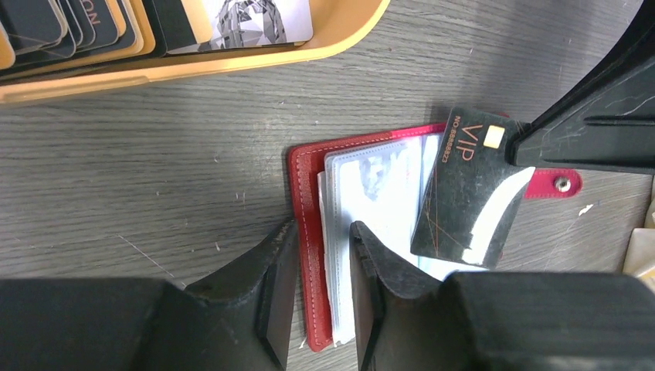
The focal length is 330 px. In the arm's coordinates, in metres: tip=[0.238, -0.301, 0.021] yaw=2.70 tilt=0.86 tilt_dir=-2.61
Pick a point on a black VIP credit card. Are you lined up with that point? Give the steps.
Black VIP credit card: pixel (463, 192)
Spot straight below the gripper: (316, 225)
Error right in the image: about 0.084 m
Error up in the image: about 0.008 m
Image right, in the arm's axes = (cos(yaw), sin(yaw)) = (cos(2.70), sin(2.70)) = (-0.904, 0.427)
Image up, in the arm's axes = (-sin(yaw), cos(yaw)) = (-0.427, -0.904)
Move = error right * image right + error up * image up = 0.084 * (-0.904, 0.427) + 0.008 * (-0.427, -0.904) = (-0.079, 0.029) m
Target = tip + move = (0.238, -0.301) + (-0.079, 0.029) = (0.159, -0.272) m
Distance to move = sqrt((-0.079)^2 + 0.029^2) = 0.084 m
Lined up (within 0.02 m)? 0.084 >= 0.02, so no
